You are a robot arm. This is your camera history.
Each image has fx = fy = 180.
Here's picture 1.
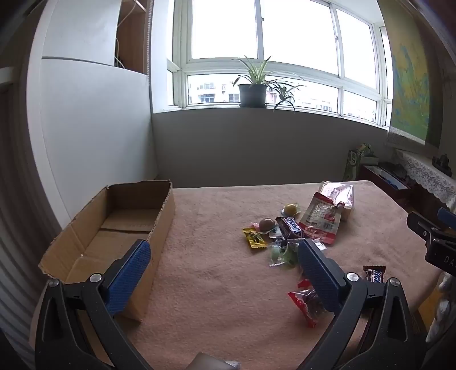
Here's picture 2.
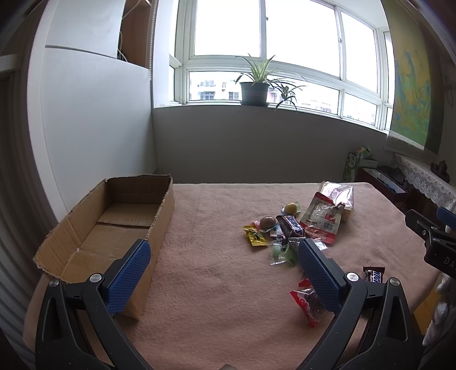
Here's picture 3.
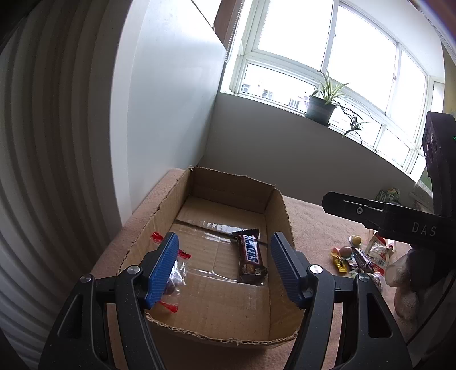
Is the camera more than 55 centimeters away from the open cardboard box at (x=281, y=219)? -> no
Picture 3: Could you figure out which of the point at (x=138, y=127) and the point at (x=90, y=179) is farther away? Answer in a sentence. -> Ranking the point at (x=138, y=127) and the point at (x=90, y=179) by depth, the farther comes out as the point at (x=138, y=127).
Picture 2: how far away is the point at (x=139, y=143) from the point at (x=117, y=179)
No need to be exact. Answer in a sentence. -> The actual distance between the point at (x=117, y=179) and the point at (x=139, y=143) is close to 38 centimeters.
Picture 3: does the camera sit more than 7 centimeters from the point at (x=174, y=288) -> yes
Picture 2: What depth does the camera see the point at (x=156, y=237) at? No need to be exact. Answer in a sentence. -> The depth of the point at (x=156, y=237) is 22 centimeters.
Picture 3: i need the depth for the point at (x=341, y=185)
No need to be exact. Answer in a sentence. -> The distance from the camera to the point at (x=341, y=185) is 83 centimeters.
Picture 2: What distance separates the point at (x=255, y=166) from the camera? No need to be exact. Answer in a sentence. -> The point at (x=255, y=166) sits 89 centimeters from the camera.
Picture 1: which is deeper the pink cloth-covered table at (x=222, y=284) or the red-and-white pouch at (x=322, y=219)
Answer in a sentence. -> Between the pink cloth-covered table at (x=222, y=284) and the red-and-white pouch at (x=322, y=219), the object deeper in the scene is the red-and-white pouch.
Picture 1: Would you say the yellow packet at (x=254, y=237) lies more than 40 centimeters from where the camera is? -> no
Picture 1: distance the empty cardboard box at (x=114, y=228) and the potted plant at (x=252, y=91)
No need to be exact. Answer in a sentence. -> Measured in 3D, the distance from the empty cardboard box at (x=114, y=228) to the potted plant at (x=252, y=91) is 78 centimeters.
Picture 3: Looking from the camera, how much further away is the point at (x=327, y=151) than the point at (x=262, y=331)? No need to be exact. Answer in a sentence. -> Relative to the point at (x=262, y=331), the point at (x=327, y=151) is further back by 61 centimeters.
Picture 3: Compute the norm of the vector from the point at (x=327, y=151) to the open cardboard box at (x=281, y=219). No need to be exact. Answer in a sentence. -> The vector from the point at (x=327, y=151) to the open cardboard box at (x=281, y=219) has a length of 70 centimeters.
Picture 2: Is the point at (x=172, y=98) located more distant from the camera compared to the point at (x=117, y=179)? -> yes
